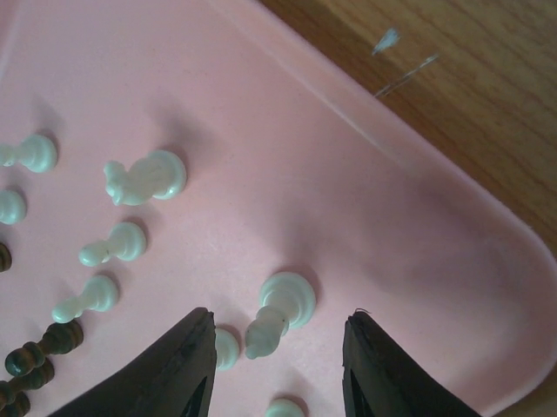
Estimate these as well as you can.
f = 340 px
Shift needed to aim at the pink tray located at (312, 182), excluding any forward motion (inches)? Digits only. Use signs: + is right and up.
0.4, 1.2
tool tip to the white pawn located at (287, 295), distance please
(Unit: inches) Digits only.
0.7
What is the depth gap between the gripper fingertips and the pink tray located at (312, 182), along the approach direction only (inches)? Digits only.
1.2
